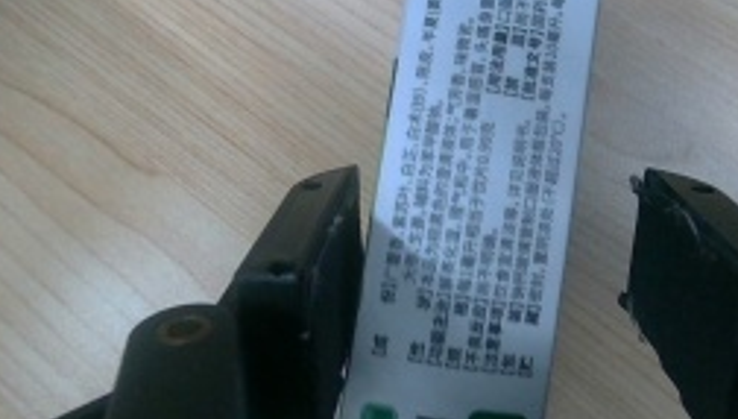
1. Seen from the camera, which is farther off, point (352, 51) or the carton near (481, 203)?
Point (352, 51).
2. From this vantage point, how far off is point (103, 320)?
7.3 inches.
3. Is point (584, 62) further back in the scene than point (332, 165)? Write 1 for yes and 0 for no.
0
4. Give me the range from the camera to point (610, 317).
6.8 inches.
